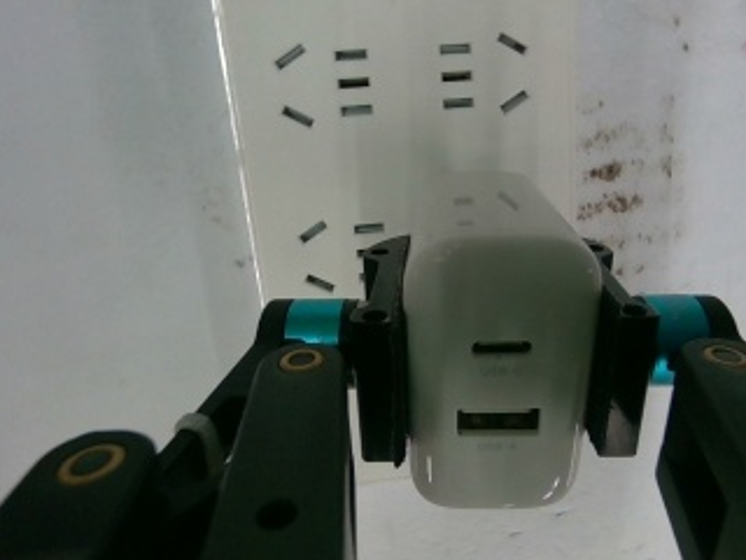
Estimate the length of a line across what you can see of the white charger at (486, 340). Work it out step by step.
Physical size ≈ 3.1 cm
Edge pixels: (409, 340), (593, 340)
Size in the image = 593 - 409 = 184 px
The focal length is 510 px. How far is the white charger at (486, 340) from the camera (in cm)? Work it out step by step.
Depth = focal length · physical size / size in the image = 510 · 3.1 / 184 = 8.6 cm
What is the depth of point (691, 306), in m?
0.090
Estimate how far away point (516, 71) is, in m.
0.124
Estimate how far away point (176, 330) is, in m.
0.159
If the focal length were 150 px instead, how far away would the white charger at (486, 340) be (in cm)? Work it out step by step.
Depth = focal length · physical size / size in the image = 150 · 3.1 / 184 = 2.5 cm
